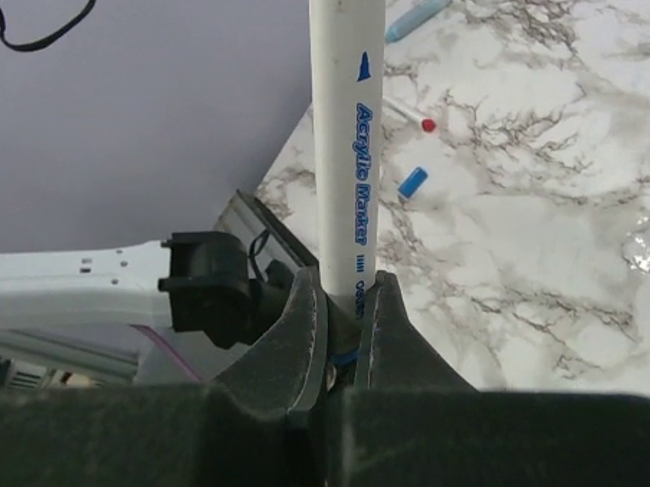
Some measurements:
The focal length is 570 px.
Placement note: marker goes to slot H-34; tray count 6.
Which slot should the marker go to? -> The marker should go to slot H-34.
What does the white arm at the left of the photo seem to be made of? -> It seems to be made of hard plastic or painted metal.
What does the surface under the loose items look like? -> It is a white surface with a grey-brown marble pattern.
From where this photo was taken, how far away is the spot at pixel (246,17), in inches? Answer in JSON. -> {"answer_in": 28.3}
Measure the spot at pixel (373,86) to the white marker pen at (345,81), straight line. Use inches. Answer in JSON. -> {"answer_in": 0.2}
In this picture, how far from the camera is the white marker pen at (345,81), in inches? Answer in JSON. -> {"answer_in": 3.7}
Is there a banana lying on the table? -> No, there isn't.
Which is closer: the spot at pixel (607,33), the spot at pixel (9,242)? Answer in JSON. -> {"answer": "spot at pixel (607,33)"}
